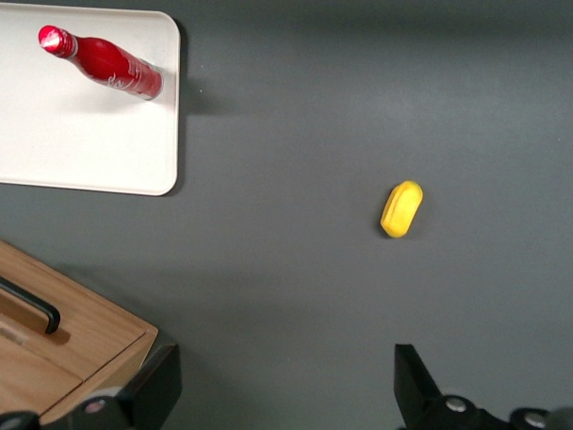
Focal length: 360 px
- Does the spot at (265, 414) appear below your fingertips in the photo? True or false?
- true
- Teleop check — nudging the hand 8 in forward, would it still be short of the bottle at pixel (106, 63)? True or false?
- true
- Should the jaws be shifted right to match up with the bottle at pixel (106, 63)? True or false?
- false
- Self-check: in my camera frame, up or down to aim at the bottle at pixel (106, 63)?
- up
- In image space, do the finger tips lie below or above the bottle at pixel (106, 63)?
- below
